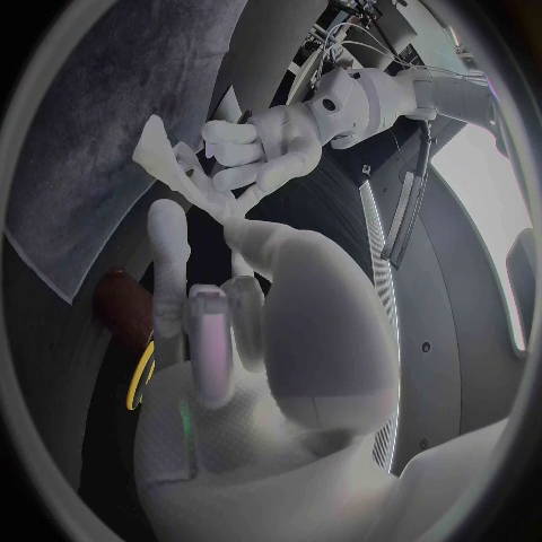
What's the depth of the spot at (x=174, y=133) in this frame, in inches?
6.8 inches

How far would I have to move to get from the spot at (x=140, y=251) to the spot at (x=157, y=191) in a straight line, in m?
0.104 meters

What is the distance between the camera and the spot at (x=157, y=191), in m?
0.212 meters

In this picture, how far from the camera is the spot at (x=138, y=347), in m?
0.158 meters

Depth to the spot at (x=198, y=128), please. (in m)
0.219 meters

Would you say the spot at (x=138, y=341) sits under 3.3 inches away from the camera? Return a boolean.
false

